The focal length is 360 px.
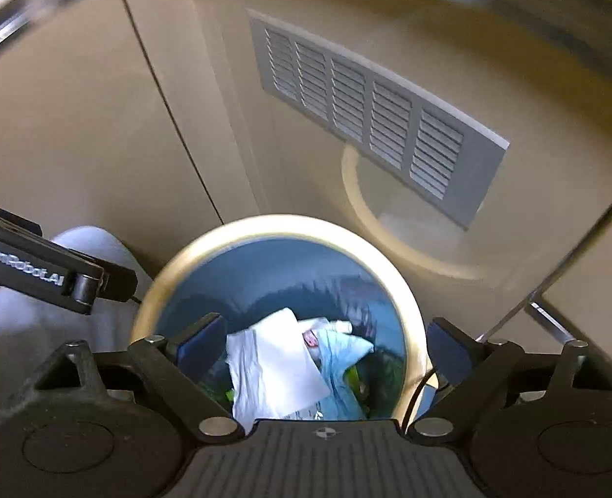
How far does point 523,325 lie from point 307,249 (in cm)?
23.5

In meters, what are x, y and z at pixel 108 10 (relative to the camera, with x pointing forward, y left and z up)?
(0.259, 0.194, 0.224)

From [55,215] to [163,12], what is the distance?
0.257m

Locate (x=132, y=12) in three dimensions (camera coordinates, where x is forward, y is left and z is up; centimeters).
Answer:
(27.8, 17.7, 23.0)

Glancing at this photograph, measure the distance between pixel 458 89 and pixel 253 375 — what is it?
48.1cm

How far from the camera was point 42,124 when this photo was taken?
285 millimetres

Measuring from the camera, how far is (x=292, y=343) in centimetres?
51.4

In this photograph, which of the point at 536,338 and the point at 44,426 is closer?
the point at 44,426

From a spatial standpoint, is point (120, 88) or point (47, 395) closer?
point (47, 395)

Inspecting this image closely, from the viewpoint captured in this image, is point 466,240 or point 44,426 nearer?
point 44,426

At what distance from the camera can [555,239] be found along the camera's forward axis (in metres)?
0.172

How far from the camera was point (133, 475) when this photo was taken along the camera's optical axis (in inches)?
1.70

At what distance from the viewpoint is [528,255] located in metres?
0.200

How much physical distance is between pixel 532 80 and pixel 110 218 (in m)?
0.465

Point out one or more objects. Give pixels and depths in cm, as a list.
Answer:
- white paper (277,372): 50.9 cm
- blue sheet (346,358): 48.0 cm

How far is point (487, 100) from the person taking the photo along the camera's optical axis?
0.155 meters

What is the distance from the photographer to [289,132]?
1.173ft

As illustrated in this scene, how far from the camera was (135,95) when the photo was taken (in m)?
0.348
